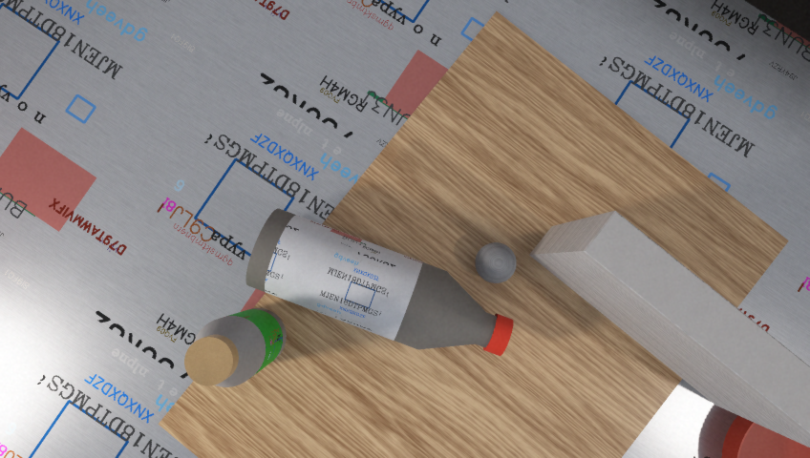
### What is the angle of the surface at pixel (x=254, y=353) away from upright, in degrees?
23°

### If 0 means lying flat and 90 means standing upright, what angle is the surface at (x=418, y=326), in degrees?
25°

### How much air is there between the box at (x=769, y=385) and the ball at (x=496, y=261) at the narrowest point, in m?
0.015 meters

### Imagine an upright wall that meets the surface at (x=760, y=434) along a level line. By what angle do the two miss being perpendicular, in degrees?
0°

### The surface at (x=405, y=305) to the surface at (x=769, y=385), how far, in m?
0.230 meters

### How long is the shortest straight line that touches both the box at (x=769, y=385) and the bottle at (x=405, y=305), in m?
0.052 meters

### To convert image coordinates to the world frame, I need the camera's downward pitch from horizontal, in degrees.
87°

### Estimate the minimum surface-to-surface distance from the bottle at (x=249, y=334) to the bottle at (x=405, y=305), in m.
0.017 meters

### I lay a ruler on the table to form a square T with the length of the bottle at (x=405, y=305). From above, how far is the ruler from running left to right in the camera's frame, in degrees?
73°

